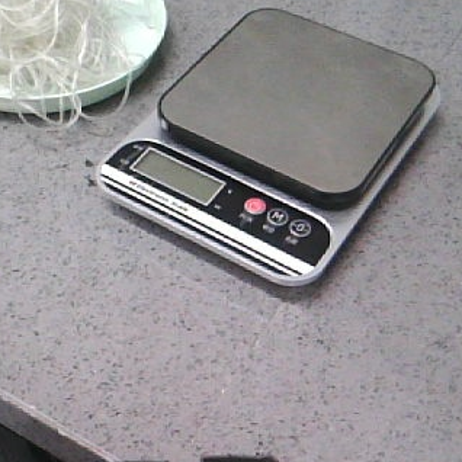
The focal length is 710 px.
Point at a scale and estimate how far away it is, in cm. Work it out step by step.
Location: (262, 157)
Opposite edges: (186, 74), (370, 204)
Apparent size = √((370 − 186)² + (204 − 74)²) = 225 px
Physical size ≈ 14.1 cm
Distance from the camera = focal length × physical size ÷ apparent size = 710 × 14.1 ÷ 225 = 44.5 cm
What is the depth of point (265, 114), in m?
0.432
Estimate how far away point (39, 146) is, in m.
0.463
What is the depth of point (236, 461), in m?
0.107
